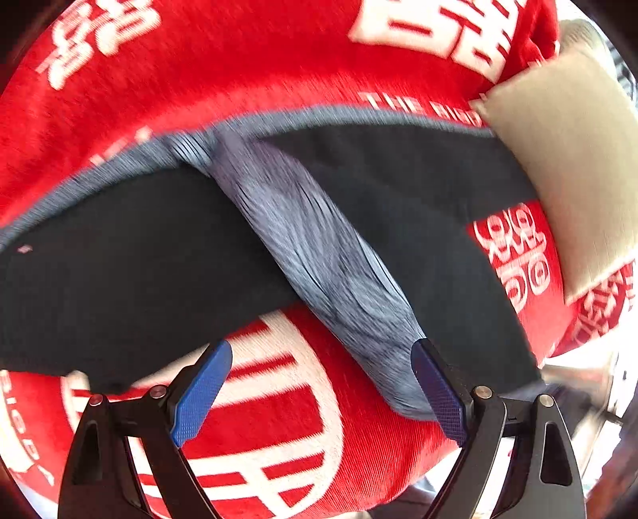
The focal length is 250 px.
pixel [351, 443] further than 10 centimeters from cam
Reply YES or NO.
YES
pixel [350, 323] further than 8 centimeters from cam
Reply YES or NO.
YES
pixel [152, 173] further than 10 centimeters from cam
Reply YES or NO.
YES
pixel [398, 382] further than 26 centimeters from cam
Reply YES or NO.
NO
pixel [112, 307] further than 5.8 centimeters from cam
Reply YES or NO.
YES
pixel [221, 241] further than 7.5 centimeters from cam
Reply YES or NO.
YES
